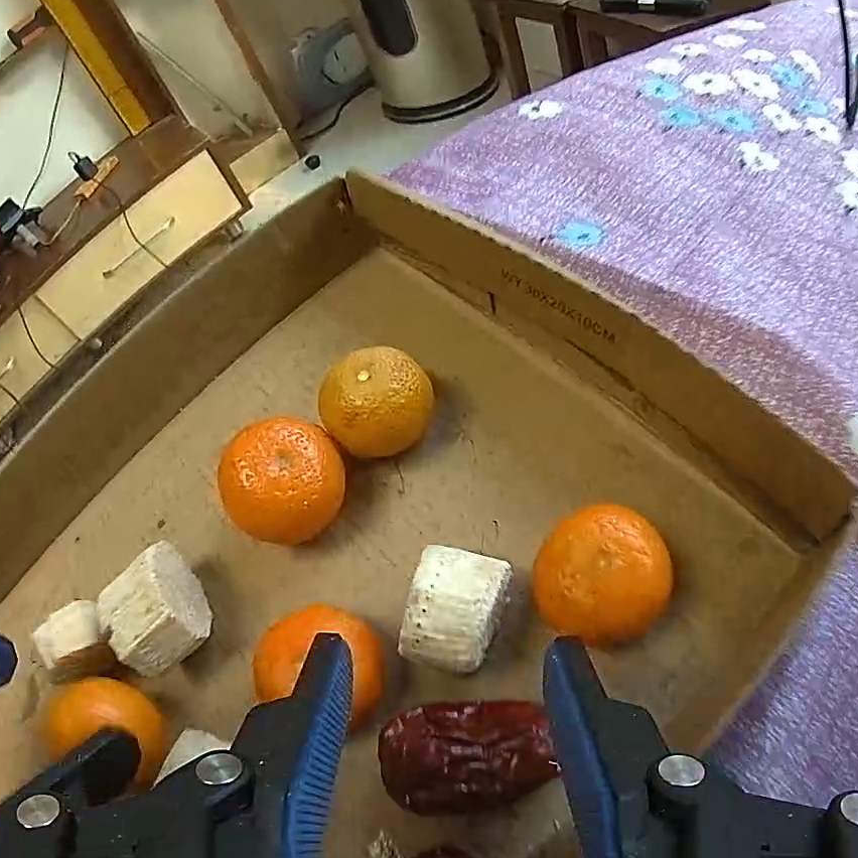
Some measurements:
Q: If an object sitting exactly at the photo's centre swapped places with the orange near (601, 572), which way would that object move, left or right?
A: right
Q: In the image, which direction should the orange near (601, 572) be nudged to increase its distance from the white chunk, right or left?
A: right
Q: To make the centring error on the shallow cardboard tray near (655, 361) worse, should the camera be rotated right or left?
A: left
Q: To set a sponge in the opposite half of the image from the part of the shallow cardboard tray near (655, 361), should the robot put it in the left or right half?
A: left
